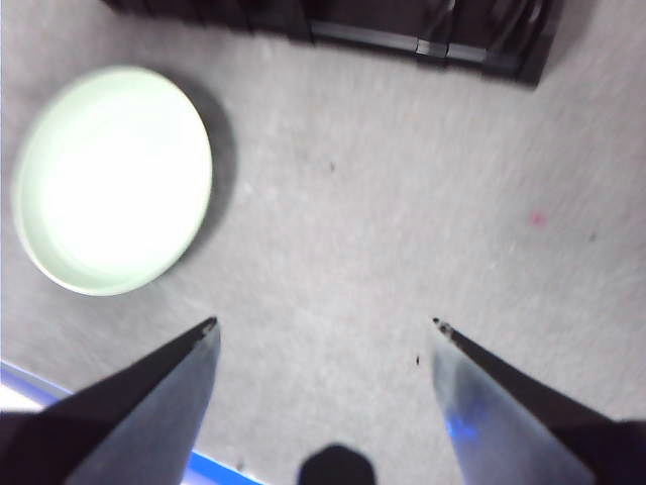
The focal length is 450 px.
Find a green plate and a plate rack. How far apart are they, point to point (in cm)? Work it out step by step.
Green plate: pixel (112, 177), depth ≈ 42.1 cm
Plate rack: pixel (424, 34), depth ≈ 34.9 cm
Difference in the image plane ≈ 29.0 cm
Depth difference = 42.1 − 34.9 = 7.2 cm
Total distance = √(difference in the image plane² + depth difference²) = √(29.0² + 7.2²) = 29.9 cm
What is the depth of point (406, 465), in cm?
32.8
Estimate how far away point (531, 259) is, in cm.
32.3
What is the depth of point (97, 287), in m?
0.384
